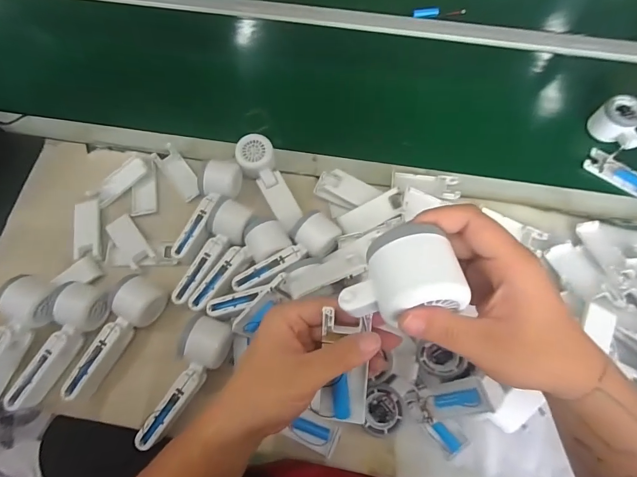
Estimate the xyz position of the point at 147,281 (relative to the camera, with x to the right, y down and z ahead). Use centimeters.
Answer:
(-24.1, 6.0, 49.6)

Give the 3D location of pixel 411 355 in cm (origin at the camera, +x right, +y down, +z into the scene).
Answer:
(11.4, 14.3, 43.7)

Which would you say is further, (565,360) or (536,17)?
(536,17)

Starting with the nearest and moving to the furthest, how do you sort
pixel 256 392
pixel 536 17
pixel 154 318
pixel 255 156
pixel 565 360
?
pixel 565 360, pixel 256 392, pixel 154 318, pixel 255 156, pixel 536 17

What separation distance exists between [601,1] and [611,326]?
885mm

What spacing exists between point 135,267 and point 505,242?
0.483 metres

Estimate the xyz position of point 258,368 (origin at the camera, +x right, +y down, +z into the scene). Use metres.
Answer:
(-0.047, 0.100, 0.272)

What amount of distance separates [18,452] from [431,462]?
0.684 metres

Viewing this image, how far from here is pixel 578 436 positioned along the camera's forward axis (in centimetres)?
25.3

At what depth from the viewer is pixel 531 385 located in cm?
22.7

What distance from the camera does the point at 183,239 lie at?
0.511 m

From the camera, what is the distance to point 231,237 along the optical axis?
20.58 inches

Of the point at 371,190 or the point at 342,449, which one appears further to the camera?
the point at 371,190

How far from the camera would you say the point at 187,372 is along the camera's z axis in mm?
438

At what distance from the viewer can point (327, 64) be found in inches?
30.57

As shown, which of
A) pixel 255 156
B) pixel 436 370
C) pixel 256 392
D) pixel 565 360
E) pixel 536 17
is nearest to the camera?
pixel 565 360

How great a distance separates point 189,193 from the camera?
0.571 metres

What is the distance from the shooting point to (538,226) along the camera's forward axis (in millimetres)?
549

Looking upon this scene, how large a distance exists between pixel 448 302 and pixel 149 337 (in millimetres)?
434

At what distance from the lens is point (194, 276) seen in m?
0.487

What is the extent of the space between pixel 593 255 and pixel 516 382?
1.312ft

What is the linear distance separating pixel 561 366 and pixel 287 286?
0.299 m

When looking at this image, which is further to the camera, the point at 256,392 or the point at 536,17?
the point at 536,17
